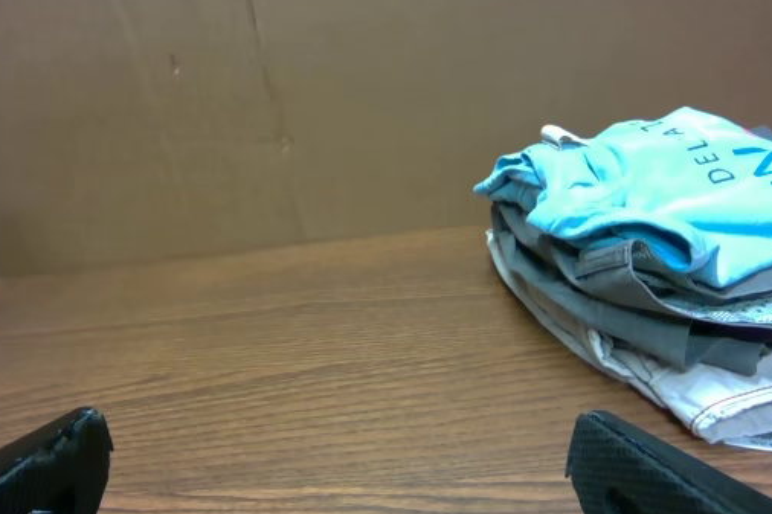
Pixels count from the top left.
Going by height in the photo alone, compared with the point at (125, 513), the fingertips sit higher.
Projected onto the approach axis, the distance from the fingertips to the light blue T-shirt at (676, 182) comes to 27.7 cm.
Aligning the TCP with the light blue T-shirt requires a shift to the right.
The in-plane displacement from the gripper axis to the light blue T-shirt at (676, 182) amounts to 24.4 cm right and 2.9 cm down.
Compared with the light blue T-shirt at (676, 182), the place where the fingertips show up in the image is lower.
